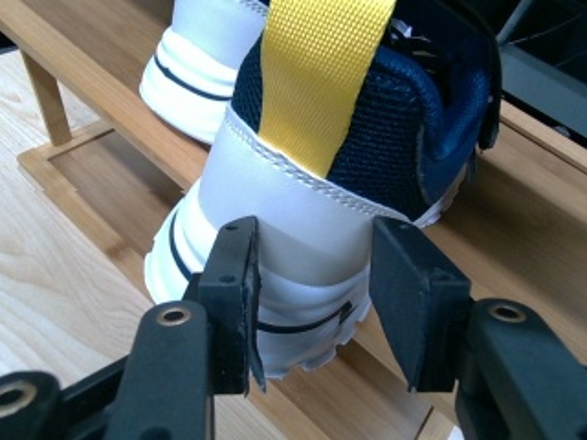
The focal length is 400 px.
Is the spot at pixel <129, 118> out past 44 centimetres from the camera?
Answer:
no
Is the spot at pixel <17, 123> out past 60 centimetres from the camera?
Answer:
no
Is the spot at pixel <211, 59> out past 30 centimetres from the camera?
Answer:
no
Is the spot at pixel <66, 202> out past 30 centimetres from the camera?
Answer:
yes
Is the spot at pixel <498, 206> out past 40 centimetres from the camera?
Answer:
no
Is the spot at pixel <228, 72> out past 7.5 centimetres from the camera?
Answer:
yes
